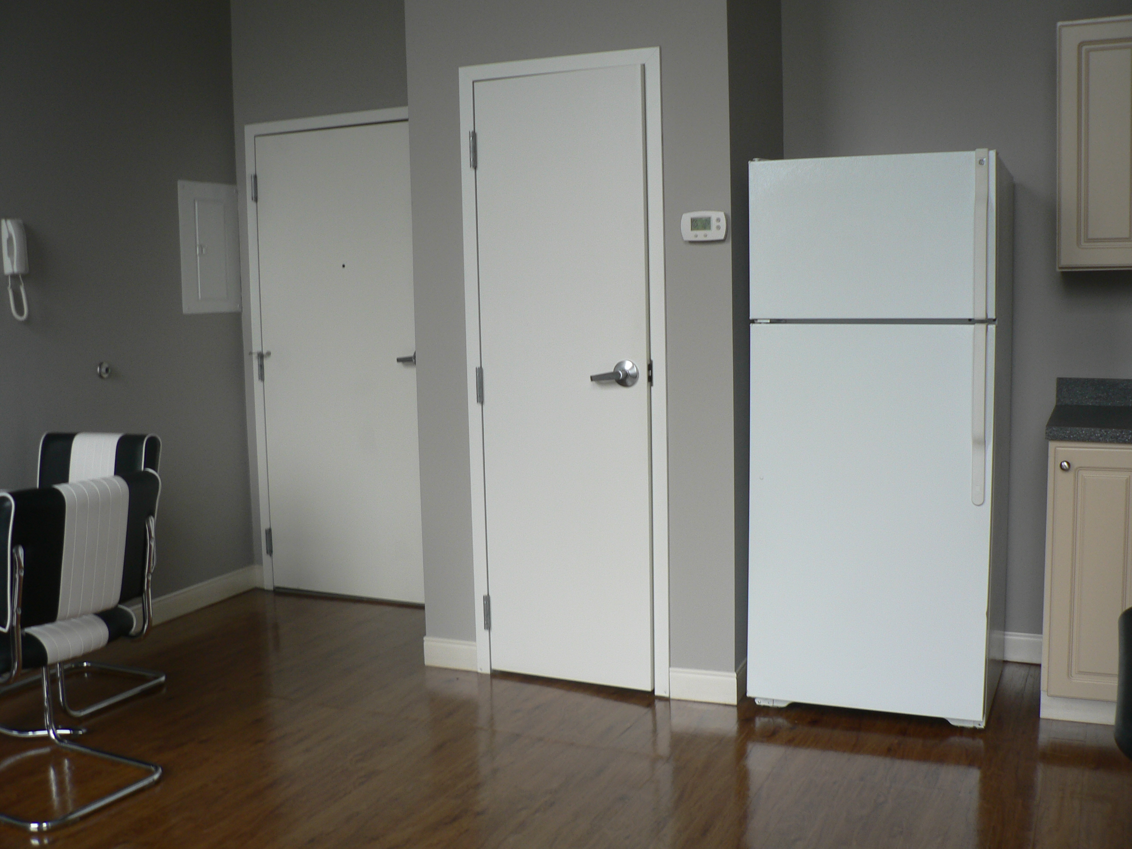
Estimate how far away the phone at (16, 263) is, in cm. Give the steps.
Edges: (11, 218), (20, 321)
Real size across the line of sight ≈ 35.7 cm
Size in pixels = √((20 - 11)² + (321 - 218)²) = 103 px
Focal length ≈ 1180 px
Distance from the camera = focal length × real size / size in pixels = 1180 × 35.7 / 103 = 409.0 cm
